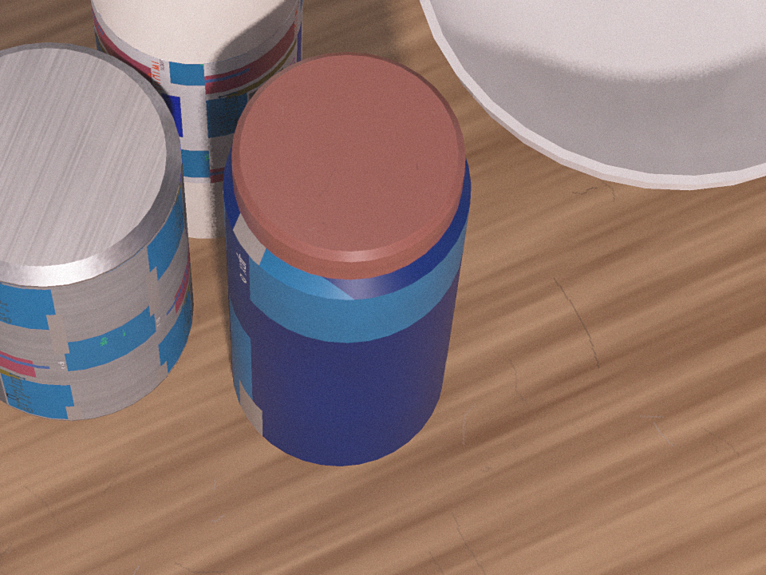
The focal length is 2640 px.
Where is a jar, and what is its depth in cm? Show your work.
Pixel: (343, 255)
Endpoints: (226, 264), (462, 253)
Size in pixels = √((462 - 226)² + (264 - 253)²) = 236 px
Actual size ≈ 6.4 cm
Depth = focal length · actual size / size in pixels = 2640 · 6.4 / 236 = 71.6 cm
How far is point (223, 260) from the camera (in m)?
0.827
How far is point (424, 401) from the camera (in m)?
0.777
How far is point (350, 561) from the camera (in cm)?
78.9
